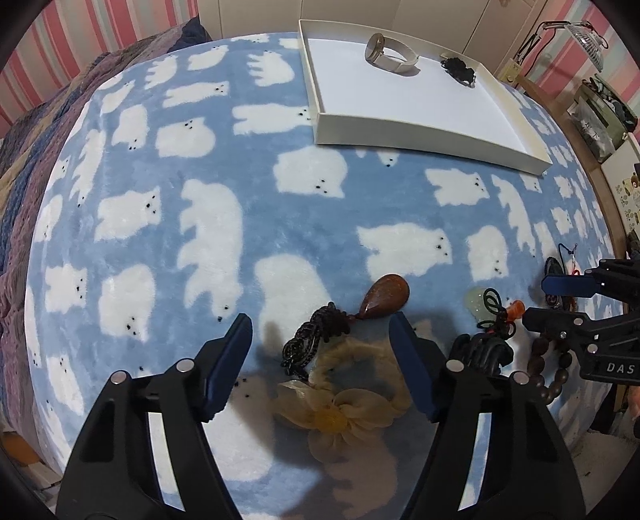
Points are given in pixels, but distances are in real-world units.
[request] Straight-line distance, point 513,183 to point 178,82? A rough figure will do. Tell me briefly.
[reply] The distance from point 513,183 to point 178,82 is 41cm.
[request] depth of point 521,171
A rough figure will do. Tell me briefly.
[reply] Point 521,171 appears at a camera distance of 23cm.
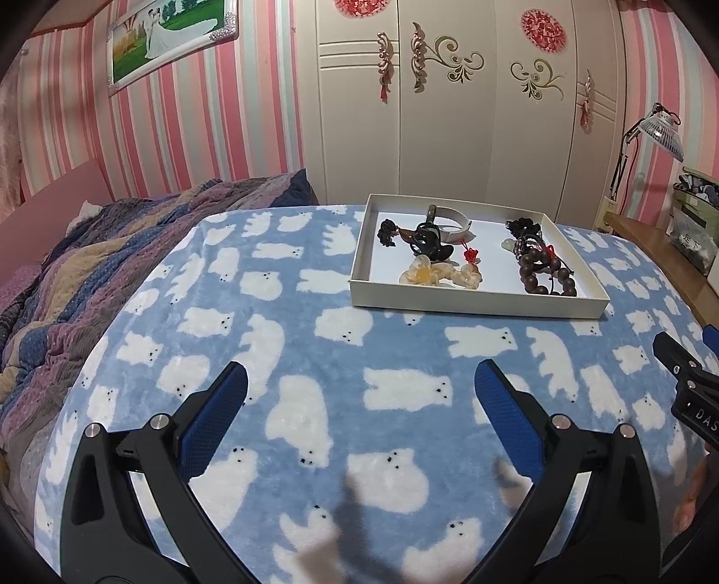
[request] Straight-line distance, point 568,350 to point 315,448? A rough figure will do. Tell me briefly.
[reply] The distance from point 568,350 to point 315,448 is 27cm.
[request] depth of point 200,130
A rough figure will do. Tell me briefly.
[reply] Point 200,130 appears at a camera distance of 147cm.
